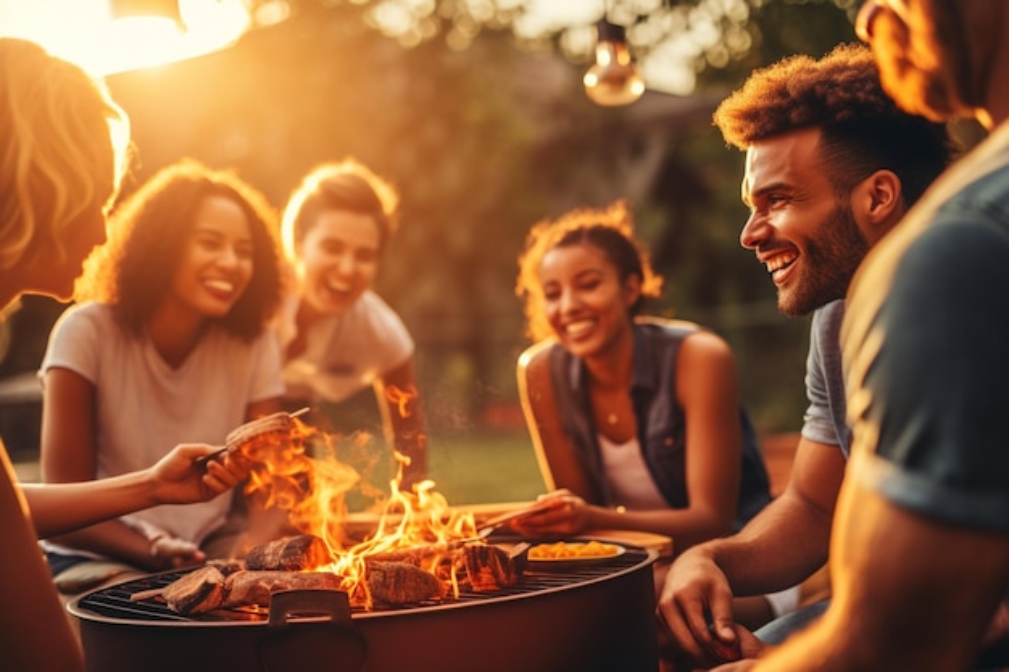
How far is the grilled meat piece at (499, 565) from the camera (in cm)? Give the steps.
Edges: (462, 565), (526, 565)
Actual span ≈ 15.8 cm
Span in the image = 526 − 462 = 64 px
Focal length ≈ 1010 px
Distance = focal length × actual span ÷ span in the image = 1010 × 15.8 ÷ 64 = 249.3 cm
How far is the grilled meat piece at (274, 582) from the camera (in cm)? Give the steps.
Edges: (225, 588), (340, 586)
Actual span ≈ 26.5 cm
Span in the image = √((340 − 225)² + (588 − 586)²) = 115 px
Distance = focal length × actual span ÷ span in the image = 1010 × 26.5 ÷ 115 = 232.7 cm
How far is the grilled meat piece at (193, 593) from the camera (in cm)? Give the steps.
Edges: (167, 606), (225, 578)
Actual span ≈ 14.8 cm
Span in the image = √((225 − 167)² + (606 − 578)²) = 64 px
Distance = focal length × actual span ÷ span in the image = 1010 × 14.8 ÷ 64 = 233.6 cm
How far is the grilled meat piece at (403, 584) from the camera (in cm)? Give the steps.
Edges: (366, 584), (440, 584)
Actual span ≈ 17.0 cm
Span in the image = 440 − 366 = 74 px
Distance = focal length × actual span ÷ span in the image = 1010 × 17.0 ÷ 74 = 232.0 cm
